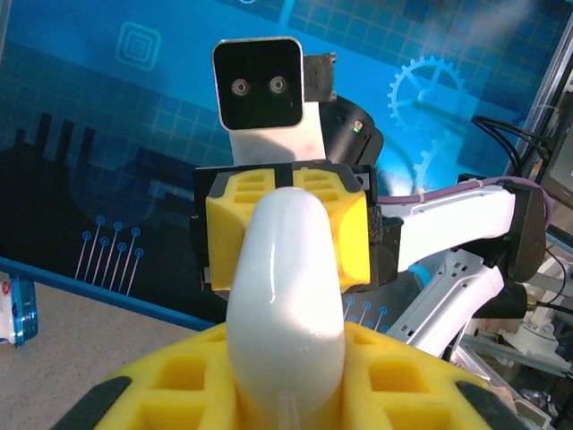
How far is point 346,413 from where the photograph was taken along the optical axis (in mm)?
56

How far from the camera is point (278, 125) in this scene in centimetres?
17.5

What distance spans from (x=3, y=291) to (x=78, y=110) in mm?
371

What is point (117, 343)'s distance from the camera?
550mm

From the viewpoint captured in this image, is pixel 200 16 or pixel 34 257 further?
pixel 34 257

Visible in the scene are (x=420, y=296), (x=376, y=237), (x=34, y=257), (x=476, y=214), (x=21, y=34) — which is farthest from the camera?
(x=34, y=257)

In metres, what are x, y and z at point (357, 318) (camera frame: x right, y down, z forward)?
(0.151, 0.220, 0.736)

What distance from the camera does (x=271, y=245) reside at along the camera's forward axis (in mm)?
71

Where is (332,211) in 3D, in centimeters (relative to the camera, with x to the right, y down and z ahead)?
(1.5, -0.1, 11.1)

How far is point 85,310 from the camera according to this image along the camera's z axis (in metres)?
0.61

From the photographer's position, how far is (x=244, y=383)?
2.32 inches

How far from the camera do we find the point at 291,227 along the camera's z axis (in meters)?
0.07

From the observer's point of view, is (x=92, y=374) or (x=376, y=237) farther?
(x=92, y=374)

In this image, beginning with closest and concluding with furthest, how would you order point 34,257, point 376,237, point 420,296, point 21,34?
point 376,237 → point 420,296 → point 21,34 → point 34,257

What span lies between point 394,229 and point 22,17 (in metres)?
0.77

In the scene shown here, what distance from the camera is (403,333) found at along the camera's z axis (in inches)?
16.11

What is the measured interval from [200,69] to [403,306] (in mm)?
635

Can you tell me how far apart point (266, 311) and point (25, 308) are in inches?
20.82

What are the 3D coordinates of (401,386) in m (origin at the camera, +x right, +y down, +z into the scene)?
(0.022, 0.033, 0.067)

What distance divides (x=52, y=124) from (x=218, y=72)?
665mm

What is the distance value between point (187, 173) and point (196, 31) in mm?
265

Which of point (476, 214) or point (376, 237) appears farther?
point (476, 214)

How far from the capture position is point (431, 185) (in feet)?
2.35
